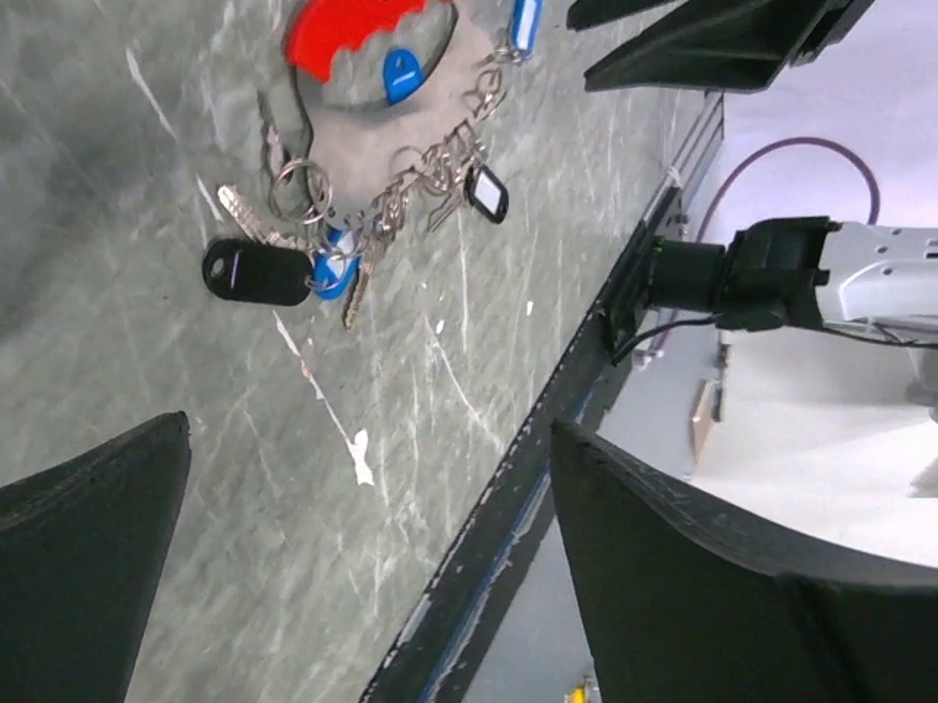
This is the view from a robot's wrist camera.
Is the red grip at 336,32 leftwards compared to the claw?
yep

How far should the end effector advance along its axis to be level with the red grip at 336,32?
Something like 16.6 centimeters.

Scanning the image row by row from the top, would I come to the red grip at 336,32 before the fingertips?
Yep.

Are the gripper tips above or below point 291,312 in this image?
The gripper tips appear below point 291,312 in the image.

